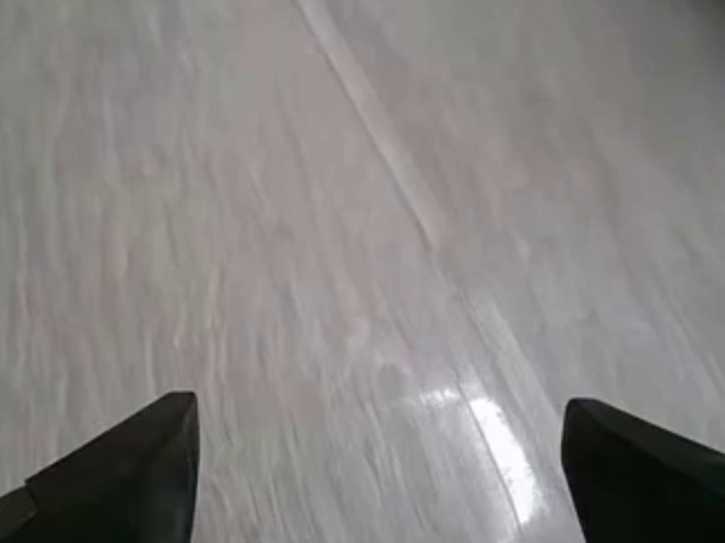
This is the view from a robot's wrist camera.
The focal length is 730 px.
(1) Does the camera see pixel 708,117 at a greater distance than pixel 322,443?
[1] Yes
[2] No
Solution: [1]
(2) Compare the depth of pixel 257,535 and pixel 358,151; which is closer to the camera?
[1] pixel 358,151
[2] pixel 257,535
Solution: [2]
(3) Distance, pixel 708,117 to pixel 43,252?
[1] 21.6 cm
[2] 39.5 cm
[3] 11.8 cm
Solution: [1]
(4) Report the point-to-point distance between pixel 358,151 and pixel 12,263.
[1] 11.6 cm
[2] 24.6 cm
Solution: [1]
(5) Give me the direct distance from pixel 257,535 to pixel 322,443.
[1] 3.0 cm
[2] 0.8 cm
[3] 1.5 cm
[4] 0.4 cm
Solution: [1]
